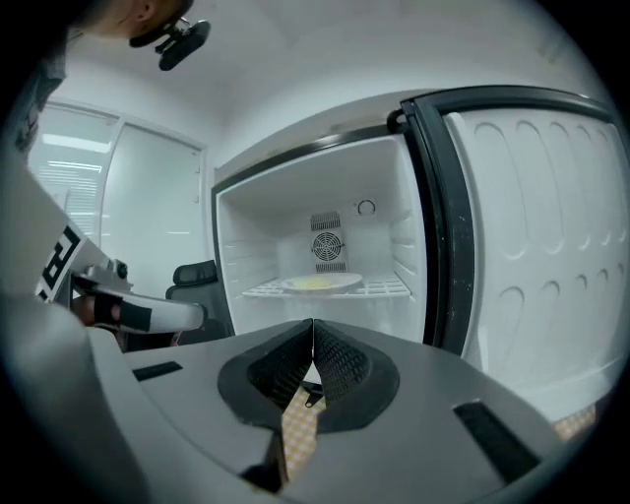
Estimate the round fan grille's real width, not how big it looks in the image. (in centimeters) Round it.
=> around 8 cm
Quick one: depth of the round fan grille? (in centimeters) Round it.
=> around 42 cm
